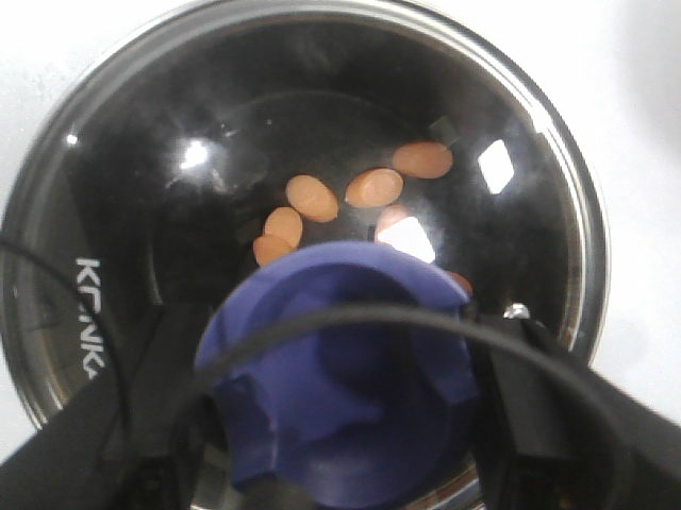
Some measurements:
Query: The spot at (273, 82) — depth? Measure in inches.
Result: 8.3 inches
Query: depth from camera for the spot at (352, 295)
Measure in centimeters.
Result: 9.9 centimeters
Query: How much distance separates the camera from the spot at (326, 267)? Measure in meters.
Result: 0.093 meters
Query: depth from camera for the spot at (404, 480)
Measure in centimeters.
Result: 9.1 centimeters
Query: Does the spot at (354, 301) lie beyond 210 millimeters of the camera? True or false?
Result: false
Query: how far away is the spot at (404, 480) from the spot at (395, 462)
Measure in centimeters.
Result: 0.3 centimeters
